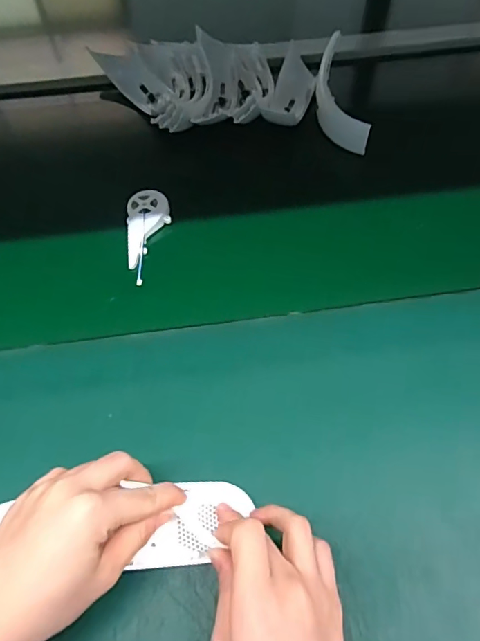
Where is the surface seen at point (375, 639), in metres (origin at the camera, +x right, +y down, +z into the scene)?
(0.089, 0.209, 0.303)

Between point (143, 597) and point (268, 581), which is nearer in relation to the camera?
point (268, 581)

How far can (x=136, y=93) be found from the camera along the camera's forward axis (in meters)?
0.622

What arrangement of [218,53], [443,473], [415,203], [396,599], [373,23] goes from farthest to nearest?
1. [373,23]
2. [218,53]
3. [415,203]
4. [443,473]
5. [396,599]

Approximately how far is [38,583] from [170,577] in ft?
0.357

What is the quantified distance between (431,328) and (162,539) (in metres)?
0.291

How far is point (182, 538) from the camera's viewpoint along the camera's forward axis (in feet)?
1.068

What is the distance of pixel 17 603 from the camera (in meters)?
0.236

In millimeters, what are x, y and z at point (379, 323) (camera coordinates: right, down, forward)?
(128, 3, 424)

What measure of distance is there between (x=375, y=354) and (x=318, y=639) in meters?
0.225

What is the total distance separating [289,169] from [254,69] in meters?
0.132

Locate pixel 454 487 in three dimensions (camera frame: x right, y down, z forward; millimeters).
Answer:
(164, 127, 352)

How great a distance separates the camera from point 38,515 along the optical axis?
0.262 meters

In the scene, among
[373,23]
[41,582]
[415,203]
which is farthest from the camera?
[373,23]

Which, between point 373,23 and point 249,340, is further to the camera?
point 373,23

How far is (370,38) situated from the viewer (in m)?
0.757

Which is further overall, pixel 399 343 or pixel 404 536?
pixel 399 343

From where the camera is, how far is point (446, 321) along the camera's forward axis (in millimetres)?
429

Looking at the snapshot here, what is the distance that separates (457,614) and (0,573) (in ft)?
0.953

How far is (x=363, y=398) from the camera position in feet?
1.276

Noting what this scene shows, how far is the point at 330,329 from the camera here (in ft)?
1.372

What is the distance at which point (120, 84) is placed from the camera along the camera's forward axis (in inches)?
24.59
